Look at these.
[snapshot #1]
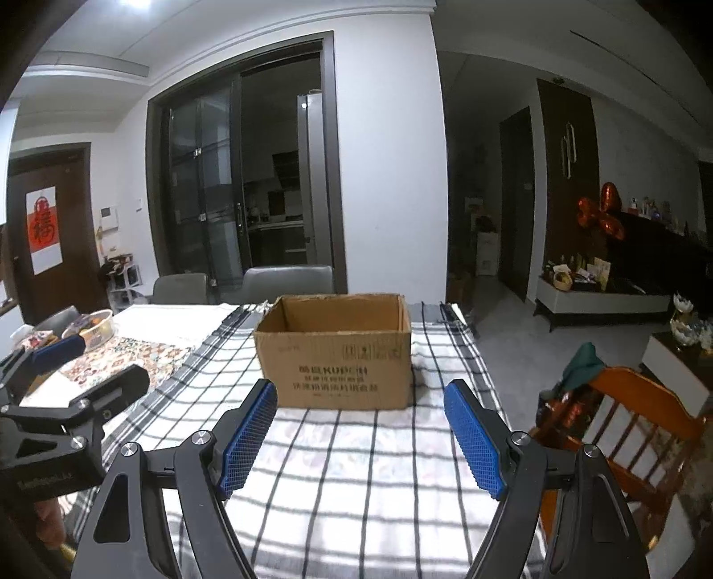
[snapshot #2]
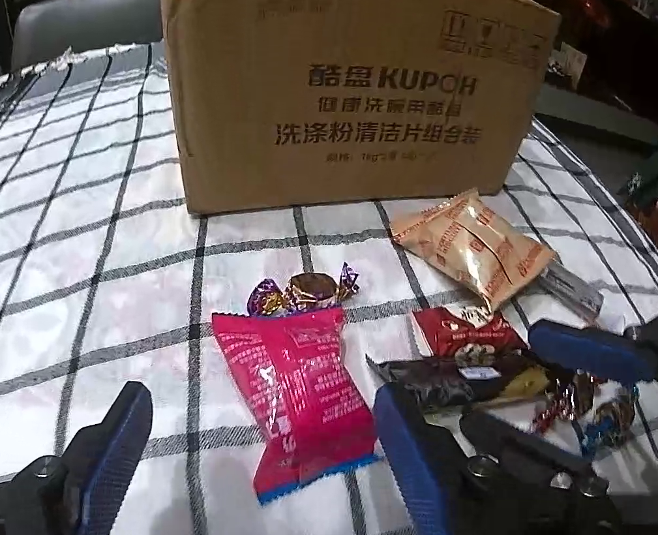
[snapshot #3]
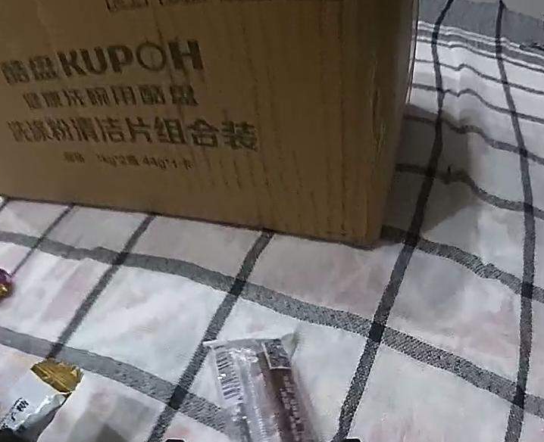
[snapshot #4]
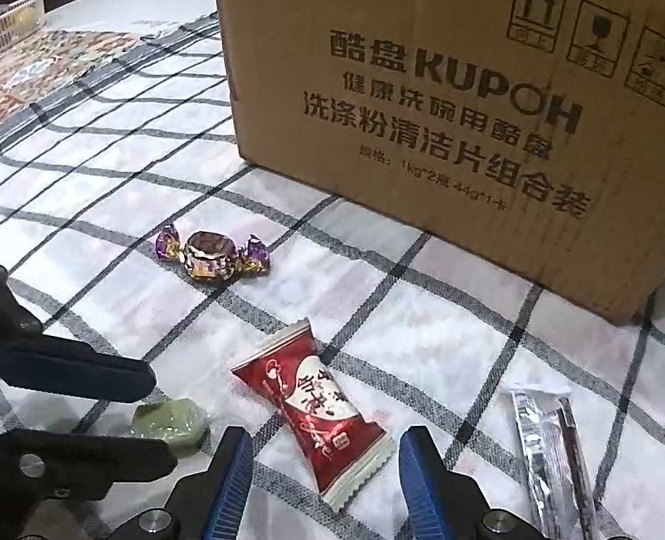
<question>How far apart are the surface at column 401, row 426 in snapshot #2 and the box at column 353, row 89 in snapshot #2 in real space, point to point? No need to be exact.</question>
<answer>0.17 meters</answer>
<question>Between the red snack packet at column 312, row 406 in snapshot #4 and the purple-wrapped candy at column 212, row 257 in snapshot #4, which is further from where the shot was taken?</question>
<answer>the purple-wrapped candy</answer>
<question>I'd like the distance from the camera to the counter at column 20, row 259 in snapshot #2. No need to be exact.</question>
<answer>0.19 meters</answer>
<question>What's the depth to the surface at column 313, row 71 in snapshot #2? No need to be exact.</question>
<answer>0.18 meters</answer>
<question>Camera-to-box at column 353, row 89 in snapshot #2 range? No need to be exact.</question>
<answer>0.20 meters</answer>
